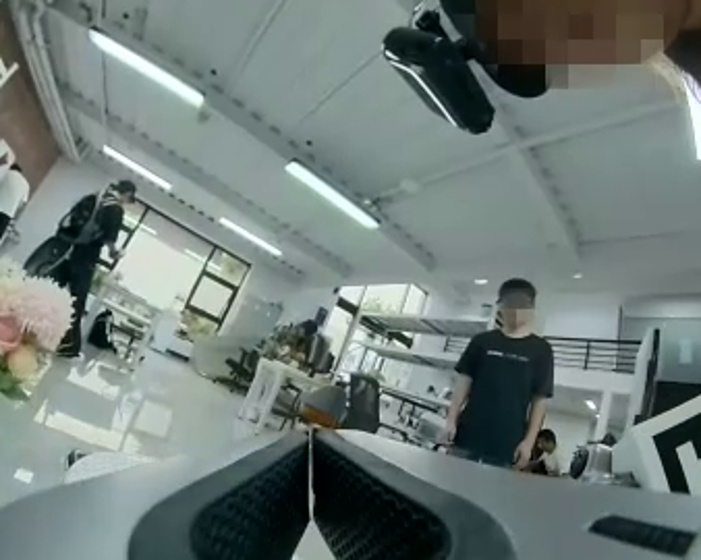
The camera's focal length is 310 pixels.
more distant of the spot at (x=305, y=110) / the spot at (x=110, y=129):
The spot at (x=110, y=129)
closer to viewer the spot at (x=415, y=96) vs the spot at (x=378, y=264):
The spot at (x=415, y=96)
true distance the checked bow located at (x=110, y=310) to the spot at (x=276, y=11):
Not in frame
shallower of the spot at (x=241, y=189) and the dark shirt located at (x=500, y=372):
The dark shirt located at (x=500, y=372)
